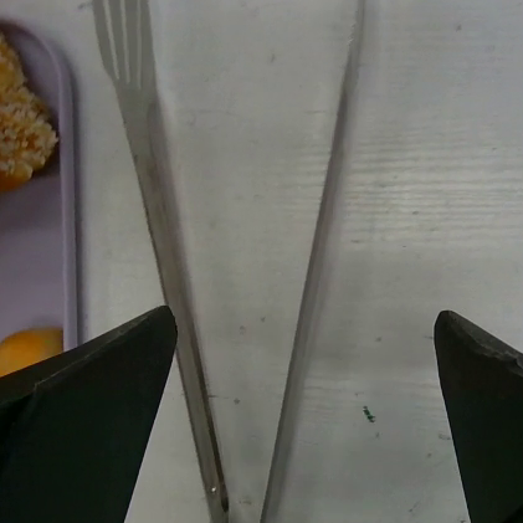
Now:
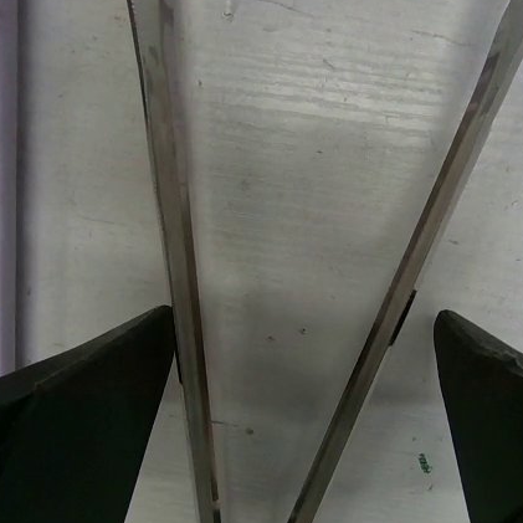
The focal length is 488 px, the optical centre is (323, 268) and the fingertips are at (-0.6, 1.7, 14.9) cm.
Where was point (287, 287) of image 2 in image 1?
[248, 288]
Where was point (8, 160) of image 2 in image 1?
[69, 230]
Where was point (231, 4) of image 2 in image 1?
[192, 117]
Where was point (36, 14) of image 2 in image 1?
[84, 143]
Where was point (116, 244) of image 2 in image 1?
[138, 275]
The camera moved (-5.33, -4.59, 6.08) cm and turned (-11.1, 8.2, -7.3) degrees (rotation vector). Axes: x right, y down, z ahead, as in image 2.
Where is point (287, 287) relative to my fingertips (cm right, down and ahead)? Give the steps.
Same point in image 1: (248, 288)
Lens distortion: small
Without the rotation = (248, 288) rotated by (11.1, -8.2, 7.3) degrees = (177, 177)
Disparity in x = 177 - 287 = -110 px
Pixels from centre = 177 - 323 = -146 px
Depth = (focal length × move right - pixels from centre × move ahead) / disparity = (488 × (-5.33) - (-146) × 6.08) / (-110) = (-2601.04 - (-887.68)) / (-110) = -1713.36 / (-110) = 15.6 cm
Right of the camera = (x - centre x) × depth / focal length = (287 - 323) × 15.6 / 488 = -1.2 cm
Down from the camera = (y - centre y) × depth / focal length = (287 - 268) × 15.6 / 488 = 0.6 cm
Offset = (right, down, depth) - fingertips = (-1.2, 0.6, 15.6) - (-0.6, 1.7, 14.9) = (-0.6, -1.1, 0.7) cm
Is that point where the fingertips would close? maybe
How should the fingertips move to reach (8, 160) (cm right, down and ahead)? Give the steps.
Same point in image 1: (69, 230)
Lens distortion: small
Without the rotation = (69, 230) rotated by (11.1, -8.2, 7.3) degrees = (-27, 82)
Disparity in y = 82 - 160 = -78 px
Pixels from centre = 82 - 268 = -186 px
Depth = (focal length × move down - pixels from centre × move ahead) / disparity = (488 × (-4.59) - (-186) × 6.08) / (-78) = (-2239.92 - (-1130.88)) / (-78) = -1109.04 / (-78) = 14.2 cm
Right of the camera = (x - centre x) × depth / focal length = (8 - 323) × 14.2 / 488 = -9.2 cm
Down from the camera = (y - centre y) × depth / focal length = (160 - 268) × 14.2 / 488 = -3.1 cm
Offset = (right, down, depth) - fingertips = (-9.2, -3.1, 14.2) - (-0.6, 1.7, 14.9) = (-8.6, -4.8, -0.7) cm
Is that point where the fingertips would close? no
